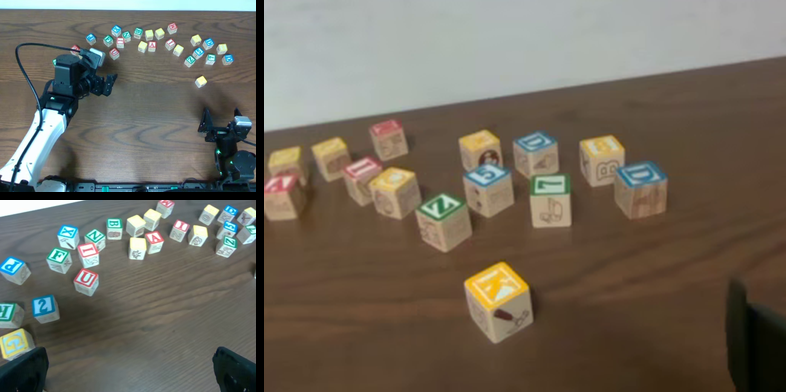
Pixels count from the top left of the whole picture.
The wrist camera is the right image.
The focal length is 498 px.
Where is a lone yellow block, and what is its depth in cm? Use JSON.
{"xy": [499, 300], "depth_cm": 29.1}
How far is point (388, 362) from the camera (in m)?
0.303
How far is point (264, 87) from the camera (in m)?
0.608
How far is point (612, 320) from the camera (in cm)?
30.4
